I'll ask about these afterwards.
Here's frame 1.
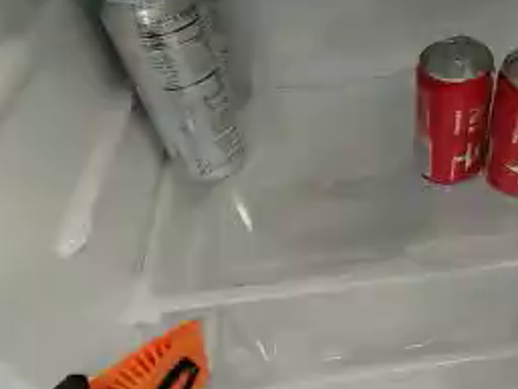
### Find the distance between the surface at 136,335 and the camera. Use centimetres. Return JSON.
{"result_cm": 35.6}

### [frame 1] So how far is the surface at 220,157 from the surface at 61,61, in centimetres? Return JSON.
{"result_cm": 13.8}

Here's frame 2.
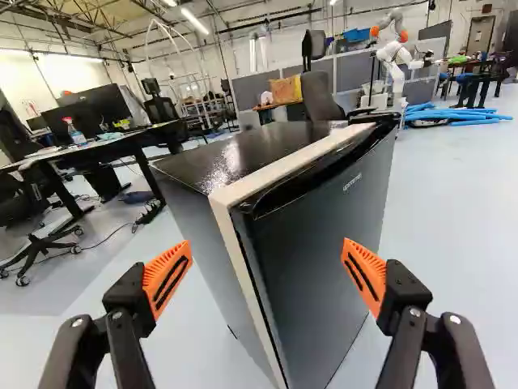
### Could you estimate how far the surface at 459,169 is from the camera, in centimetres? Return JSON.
{"result_cm": 180.3}

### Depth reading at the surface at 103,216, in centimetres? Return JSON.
{"result_cm": 226.4}

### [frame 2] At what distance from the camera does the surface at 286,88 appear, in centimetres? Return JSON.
{"result_cm": 267.1}

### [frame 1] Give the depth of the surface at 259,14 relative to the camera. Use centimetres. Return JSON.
{"result_cm": 48.1}

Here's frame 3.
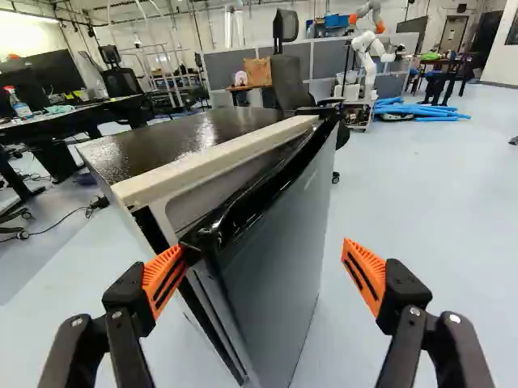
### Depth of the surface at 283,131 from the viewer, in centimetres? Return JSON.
{"result_cm": 37.0}

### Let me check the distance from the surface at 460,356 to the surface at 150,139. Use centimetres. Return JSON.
{"result_cm": 49.5}

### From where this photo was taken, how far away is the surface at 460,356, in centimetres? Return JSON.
{"result_cm": 8.2}

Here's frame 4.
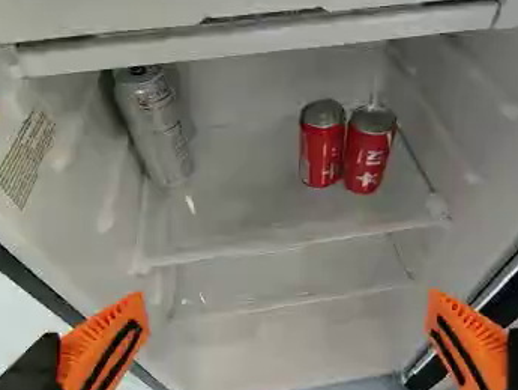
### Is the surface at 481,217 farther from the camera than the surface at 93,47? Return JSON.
{"result": true}

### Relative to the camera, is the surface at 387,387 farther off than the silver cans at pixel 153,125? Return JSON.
{"result": true}

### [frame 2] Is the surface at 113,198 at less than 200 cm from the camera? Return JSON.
{"result": false}

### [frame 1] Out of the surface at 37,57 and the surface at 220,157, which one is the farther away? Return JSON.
{"result": "surface at 220,157"}

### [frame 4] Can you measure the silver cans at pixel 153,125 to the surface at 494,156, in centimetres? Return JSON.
{"result_cm": 36.3}

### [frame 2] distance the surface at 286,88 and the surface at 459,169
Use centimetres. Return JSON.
{"result_cm": 217.9}

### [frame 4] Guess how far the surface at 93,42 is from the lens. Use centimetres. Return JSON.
{"result_cm": 24.7}

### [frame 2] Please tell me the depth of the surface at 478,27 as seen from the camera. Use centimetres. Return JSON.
{"result_cm": 638.7}

